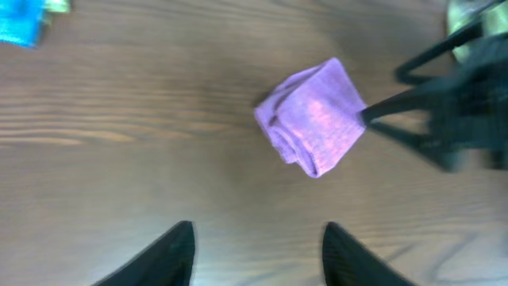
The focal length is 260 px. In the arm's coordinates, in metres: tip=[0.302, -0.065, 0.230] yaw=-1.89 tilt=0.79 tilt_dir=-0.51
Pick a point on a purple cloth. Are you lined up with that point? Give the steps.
Purple cloth: at (309, 120)
Where the gripper would land if lowered straight down: (217, 229)
Offset right in the picture ≈ 0.110 m
Offset up in the picture ≈ 0.138 m
Picture right, in the arm's axes = (cos(yaw), sin(yaw)) = (cos(-1.89), sin(-1.89)) = (-0.314, -0.949)
Picture up, in the arm's axes = (-sin(yaw), cos(yaw)) = (0.949, -0.314)
Move = offset right × picture right + offset up × picture up = 0.110 × (-0.314, -0.949) + 0.138 × (0.949, -0.314) = (0.096, -0.148) m
Goal = tip + move = (0.302, -0.065) + (0.096, -0.148) = (0.398, -0.213) m
Distance to move = √(0.096² + (-0.148)²) = 0.176 m
Lined up (within 0.02 m)? 0.176 ≥ 0.02, so no
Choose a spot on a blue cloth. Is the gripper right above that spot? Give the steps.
Blue cloth: at (25, 26)
Where the gripper would land if lowered straight down: (217, 229)
Offset right in the picture ≈ -0.255 m
Offset up in the picture ≈ 0.238 m
Picture right, in the arm's axes = (cos(yaw), sin(yaw)) = (cos(-1.89), sin(-1.89)) = (-0.314, -0.949)
Picture up, in the arm's axes = (-sin(yaw), cos(yaw)) = (0.949, -0.314)
Move = offset right × picture right + offset up × picture up = -0.255 × (-0.314, -0.949) + 0.238 × (0.949, -0.314) = (0.306, 0.167) m
Goal = tip + move = (0.302, -0.065) + (0.306, 0.167) = (0.608, 0.102) m
Distance to move = √(0.306² + 0.167²) = 0.349 m
Lined up (within 0.02 m)? 0.349 ≥ 0.02, so no
